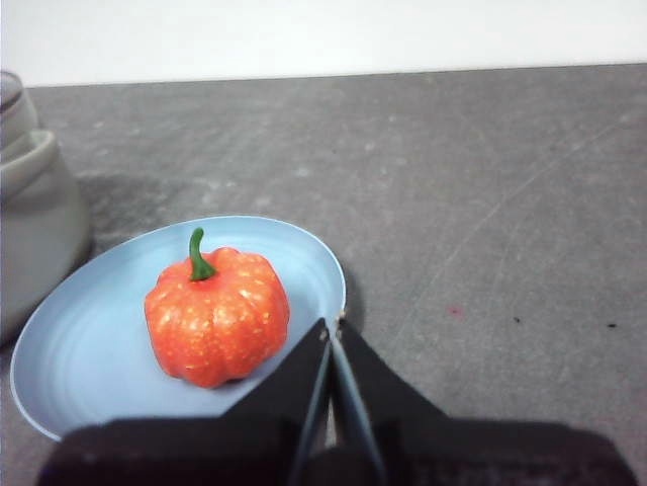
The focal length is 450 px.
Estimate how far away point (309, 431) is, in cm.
8.8
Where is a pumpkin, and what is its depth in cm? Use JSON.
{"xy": [217, 315], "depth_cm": 23.3}
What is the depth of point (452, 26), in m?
0.676
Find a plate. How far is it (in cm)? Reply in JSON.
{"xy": [92, 345], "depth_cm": 29.6}
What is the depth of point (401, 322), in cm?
29.0
